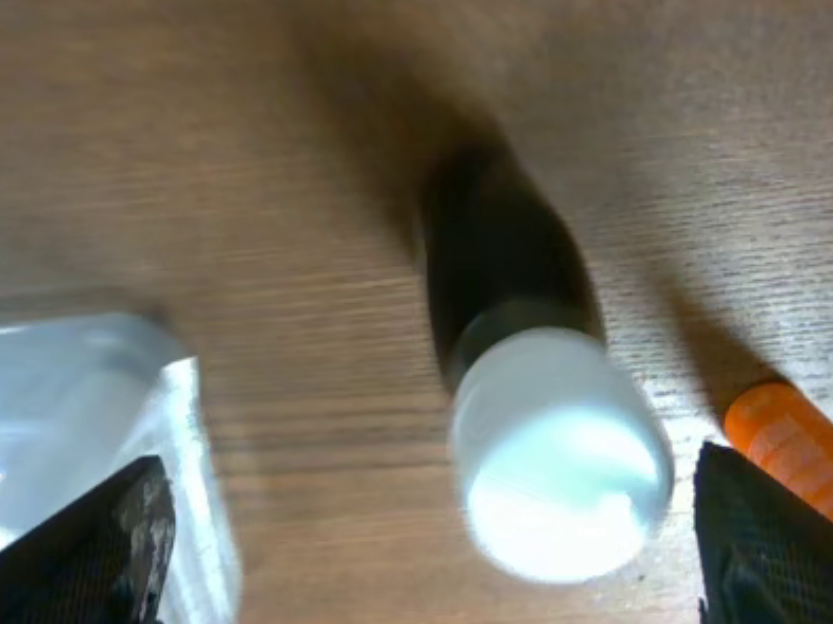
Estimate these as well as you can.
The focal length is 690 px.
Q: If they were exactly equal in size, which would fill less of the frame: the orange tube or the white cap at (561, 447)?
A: the orange tube
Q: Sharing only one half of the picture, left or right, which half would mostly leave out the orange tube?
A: left
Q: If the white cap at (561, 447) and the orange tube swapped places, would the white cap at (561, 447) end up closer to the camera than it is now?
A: no
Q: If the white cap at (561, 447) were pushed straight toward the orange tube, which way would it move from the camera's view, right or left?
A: right
